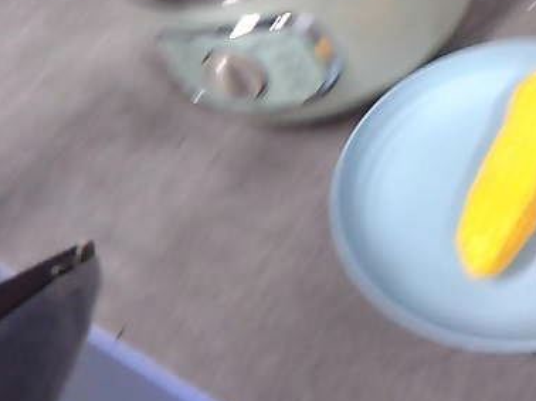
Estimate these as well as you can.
* **required jaw opening for the knob near (x=234, y=74):** 4.0cm
* **sensor-to-knob near (x=234, y=74) distance:** 39.5cm
